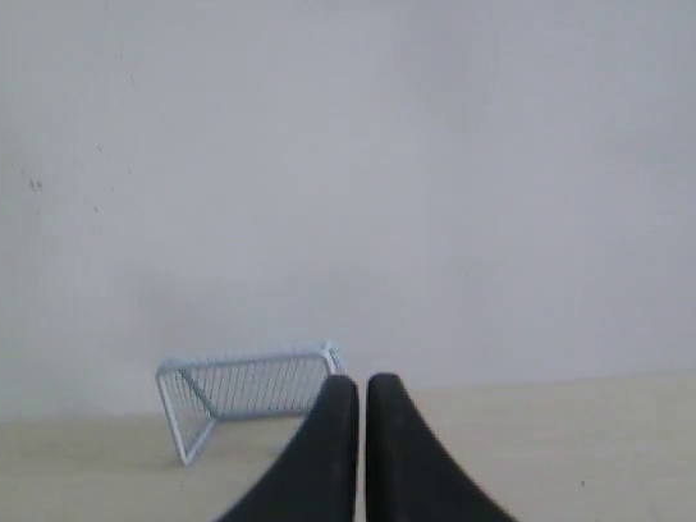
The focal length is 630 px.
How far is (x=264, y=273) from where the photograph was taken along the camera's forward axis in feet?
2.52

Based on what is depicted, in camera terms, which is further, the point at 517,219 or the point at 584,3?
the point at 517,219

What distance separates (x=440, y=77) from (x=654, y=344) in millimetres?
386

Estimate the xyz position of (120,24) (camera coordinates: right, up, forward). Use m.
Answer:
(-0.244, 0.254, 0.688)

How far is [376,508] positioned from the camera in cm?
8.9

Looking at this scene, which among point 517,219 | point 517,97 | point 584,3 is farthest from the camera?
point 517,219

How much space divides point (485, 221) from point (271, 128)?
0.849 ft

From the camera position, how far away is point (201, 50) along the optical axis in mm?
682

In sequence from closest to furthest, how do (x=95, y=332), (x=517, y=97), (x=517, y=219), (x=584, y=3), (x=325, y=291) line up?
(x=584, y=3) < (x=517, y=97) < (x=517, y=219) < (x=325, y=291) < (x=95, y=332)

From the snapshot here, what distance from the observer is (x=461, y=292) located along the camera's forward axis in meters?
0.73

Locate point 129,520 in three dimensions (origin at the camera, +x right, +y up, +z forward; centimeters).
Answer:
(-22.8, -27.2, 68.0)

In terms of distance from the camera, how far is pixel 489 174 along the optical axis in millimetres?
675

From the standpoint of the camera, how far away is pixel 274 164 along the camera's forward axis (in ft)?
2.35

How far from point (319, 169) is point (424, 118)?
13.0 centimetres

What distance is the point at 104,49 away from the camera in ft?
2.30

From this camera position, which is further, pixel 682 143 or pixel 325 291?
pixel 325 291

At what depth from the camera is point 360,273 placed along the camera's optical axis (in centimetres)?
74.5

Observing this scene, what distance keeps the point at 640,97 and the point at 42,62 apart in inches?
25.29

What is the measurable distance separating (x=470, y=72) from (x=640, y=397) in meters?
0.40

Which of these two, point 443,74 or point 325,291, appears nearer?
point 443,74

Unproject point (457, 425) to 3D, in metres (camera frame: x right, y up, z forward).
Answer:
(0.124, -0.187, 0.718)

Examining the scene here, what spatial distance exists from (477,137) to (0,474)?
717 mm

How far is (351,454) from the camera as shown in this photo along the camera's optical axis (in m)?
0.09
